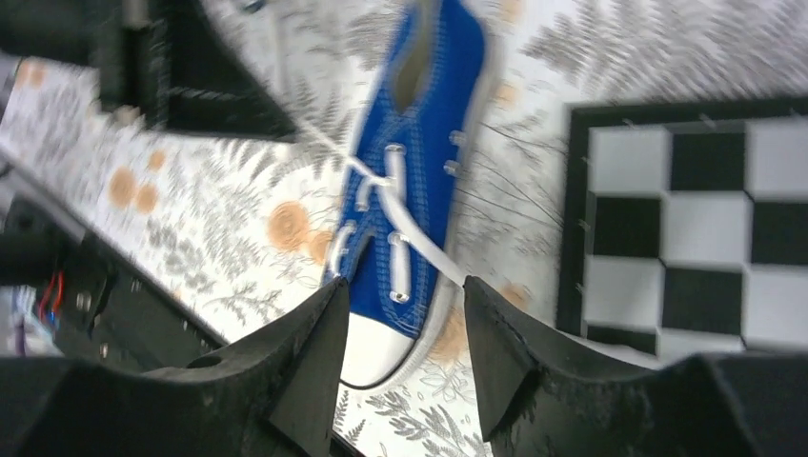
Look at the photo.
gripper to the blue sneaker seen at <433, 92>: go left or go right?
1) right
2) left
1
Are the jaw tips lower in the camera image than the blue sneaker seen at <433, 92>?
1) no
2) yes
2
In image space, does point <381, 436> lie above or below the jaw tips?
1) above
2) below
2
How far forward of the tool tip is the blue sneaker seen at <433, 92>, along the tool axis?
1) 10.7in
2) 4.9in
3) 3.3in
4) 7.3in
2
